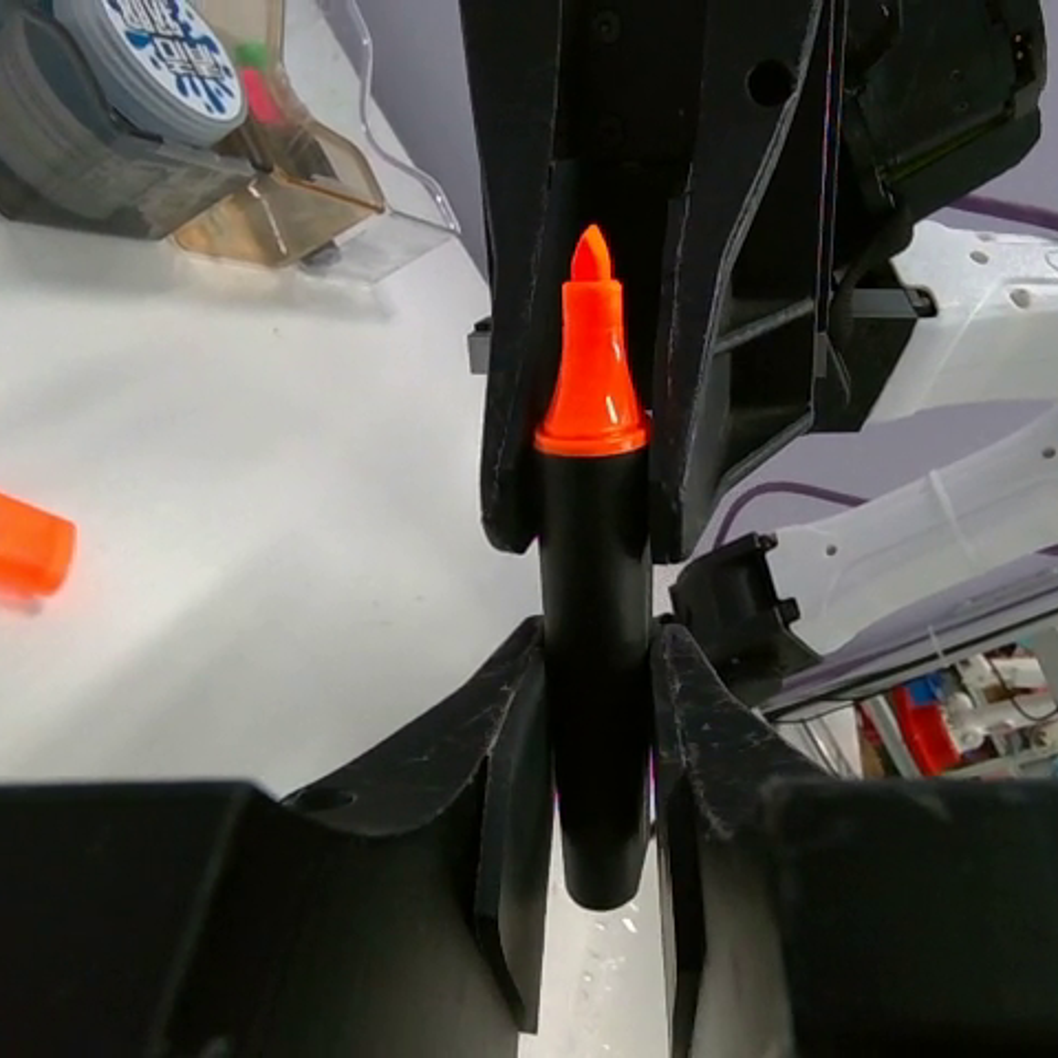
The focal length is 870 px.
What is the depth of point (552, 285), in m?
0.136
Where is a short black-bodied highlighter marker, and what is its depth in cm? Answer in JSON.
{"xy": [591, 439], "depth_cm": 11.4}
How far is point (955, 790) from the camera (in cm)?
3.5
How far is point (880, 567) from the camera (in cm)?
46.0
